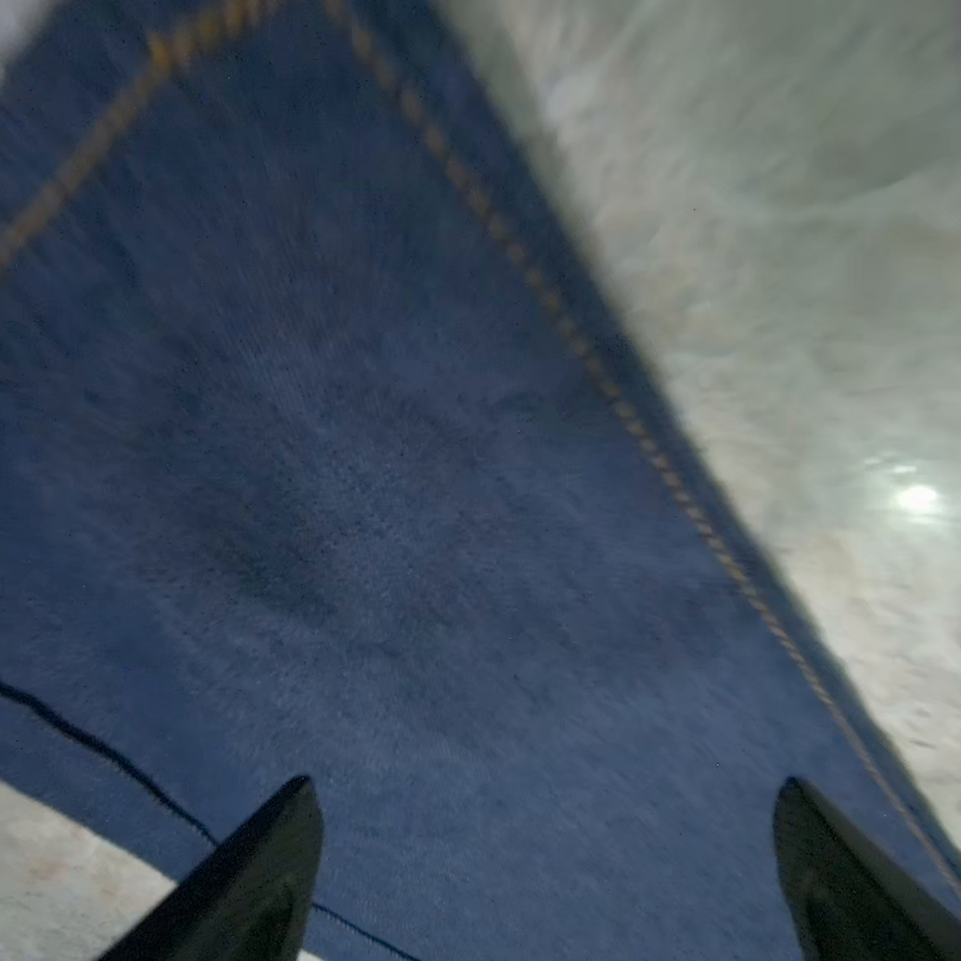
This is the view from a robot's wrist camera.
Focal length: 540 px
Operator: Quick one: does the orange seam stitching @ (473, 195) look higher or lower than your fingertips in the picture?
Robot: higher
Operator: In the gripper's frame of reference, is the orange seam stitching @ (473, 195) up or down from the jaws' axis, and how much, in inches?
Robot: up by 4in
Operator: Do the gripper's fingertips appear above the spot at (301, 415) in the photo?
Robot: no
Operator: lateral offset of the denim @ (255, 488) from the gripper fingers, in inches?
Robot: left by 2in
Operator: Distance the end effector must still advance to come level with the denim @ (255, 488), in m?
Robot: 0.03m
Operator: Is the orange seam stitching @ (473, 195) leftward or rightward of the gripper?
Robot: left
